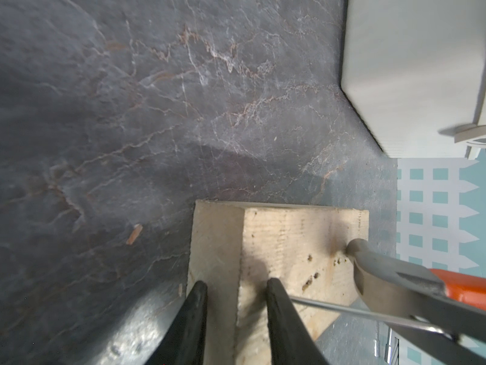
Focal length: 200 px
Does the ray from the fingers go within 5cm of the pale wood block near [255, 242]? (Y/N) Y.
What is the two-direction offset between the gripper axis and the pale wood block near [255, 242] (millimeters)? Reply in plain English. In gripper coordinates, pointing the fingers straight at the pale wood block near [255, 242] calls for a shift of 9mm to the right and 23mm up.
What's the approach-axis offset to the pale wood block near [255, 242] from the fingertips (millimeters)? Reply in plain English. Along where the gripper points, the separation between its tips and the pale wood block near [255, 242] is 7mm.
